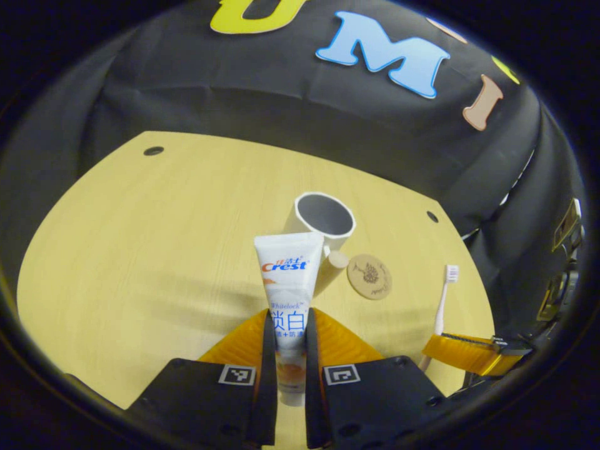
depth of the toothpaste located at x=287, y=294:
11.2 centimetres
the counter located at x=140, y=250 distance from lens:
22.2 centimetres
spatial distance the toothpaste located at x=287, y=294 to the counter located at x=140, y=250:
25.0 centimetres
depth to the surface at x=272, y=200:
38.2 centimetres
camera depth of the surface at x=271, y=250:
11.4 centimetres
the surface at x=182, y=305 to the surface at x=212, y=240 straight line:
12.0 centimetres
the surface at x=353, y=345-the surface at x=452, y=225 closer to camera:
The surface at x=353, y=345
